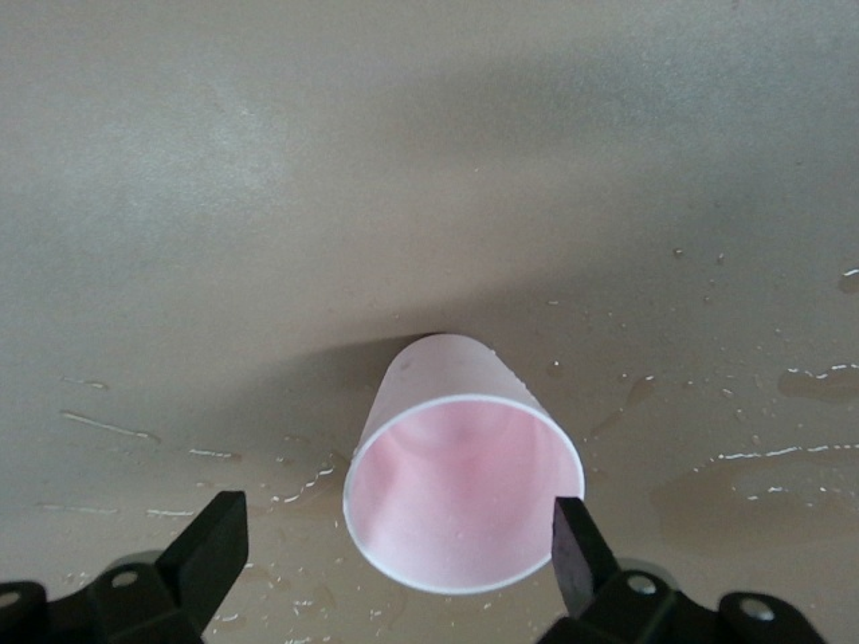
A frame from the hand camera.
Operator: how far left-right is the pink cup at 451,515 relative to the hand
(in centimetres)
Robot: 1.7 centimetres right or so.
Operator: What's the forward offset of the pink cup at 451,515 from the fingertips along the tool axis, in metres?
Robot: Approximately 0.041 metres.
